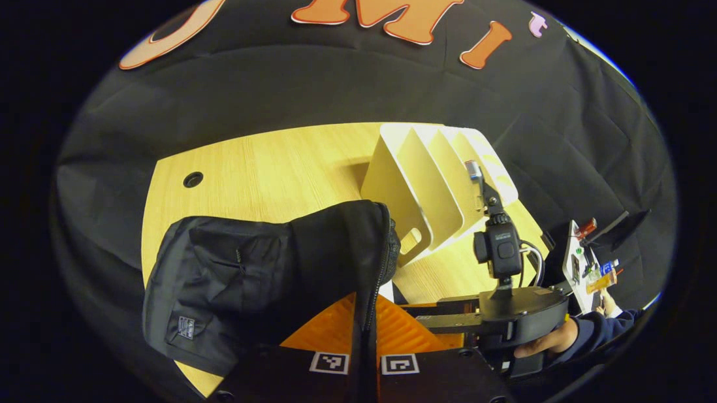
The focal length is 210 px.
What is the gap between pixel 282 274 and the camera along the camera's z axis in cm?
25.8

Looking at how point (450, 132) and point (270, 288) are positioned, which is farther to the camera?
point (450, 132)

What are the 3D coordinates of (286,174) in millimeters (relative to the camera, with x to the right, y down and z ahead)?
(-169, -76, 473)

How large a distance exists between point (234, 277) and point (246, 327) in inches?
3.29

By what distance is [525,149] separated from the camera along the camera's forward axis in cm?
80.1

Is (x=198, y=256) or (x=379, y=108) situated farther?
(x=379, y=108)

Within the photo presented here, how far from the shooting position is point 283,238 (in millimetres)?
279

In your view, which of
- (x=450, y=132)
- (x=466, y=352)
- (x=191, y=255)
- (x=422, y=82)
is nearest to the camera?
(x=466, y=352)

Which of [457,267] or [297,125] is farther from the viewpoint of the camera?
[297,125]

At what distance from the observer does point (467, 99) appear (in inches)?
25.82

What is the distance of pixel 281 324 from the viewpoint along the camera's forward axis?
22.7 centimetres

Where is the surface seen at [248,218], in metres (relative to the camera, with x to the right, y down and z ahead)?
(-0.221, 0.035, 0.378)

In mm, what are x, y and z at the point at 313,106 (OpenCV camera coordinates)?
(-127, -310, 535)

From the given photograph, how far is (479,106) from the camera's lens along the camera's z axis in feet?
2.309

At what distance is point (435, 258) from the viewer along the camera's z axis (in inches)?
16.29

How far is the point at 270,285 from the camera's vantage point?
0.250 m

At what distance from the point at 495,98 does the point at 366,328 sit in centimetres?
96.6

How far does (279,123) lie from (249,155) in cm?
14.1

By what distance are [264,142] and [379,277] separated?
549 mm

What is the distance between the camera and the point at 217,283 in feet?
0.742

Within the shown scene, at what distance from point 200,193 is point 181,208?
6.3 centimetres

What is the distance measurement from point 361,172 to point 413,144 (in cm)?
17.1

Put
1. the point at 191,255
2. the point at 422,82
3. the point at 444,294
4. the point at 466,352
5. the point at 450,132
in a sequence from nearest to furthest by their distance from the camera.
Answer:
the point at 466,352 < the point at 191,255 < the point at 444,294 < the point at 450,132 < the point at 422,82
